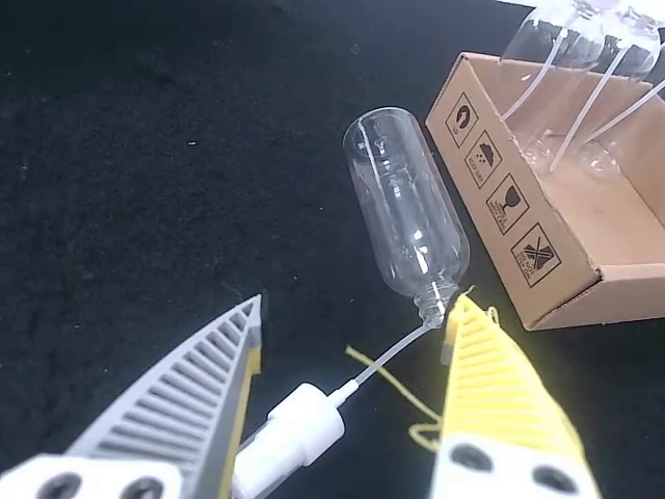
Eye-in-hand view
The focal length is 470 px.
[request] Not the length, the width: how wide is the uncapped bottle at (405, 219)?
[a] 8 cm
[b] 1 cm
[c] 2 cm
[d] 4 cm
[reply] d
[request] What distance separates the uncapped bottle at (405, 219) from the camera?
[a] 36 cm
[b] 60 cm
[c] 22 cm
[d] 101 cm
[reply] c
